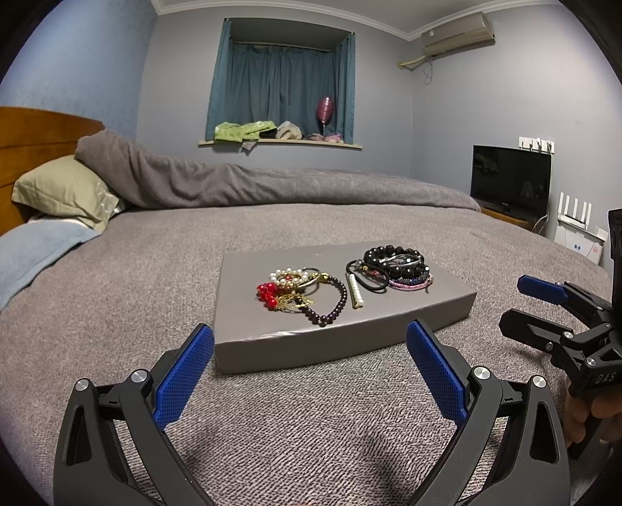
Query: Report the depth value at the point at <313, 190>.
1: 1.428 metres
2: 0.846 metres
Result: 2
Query: distance camera the point at <343, 404>
1: 0.150 metres
2: 0.093 metres
3: 0.058 metres
4: 0.241 metres
Result: 1
Query: I'm wondering how far the point at <477, 144> is from the point at <343, 404>.
1: 1.156 metres
2: 8.851 metres
3: 4.490 metres
4: 2.278 metres
Result: 4
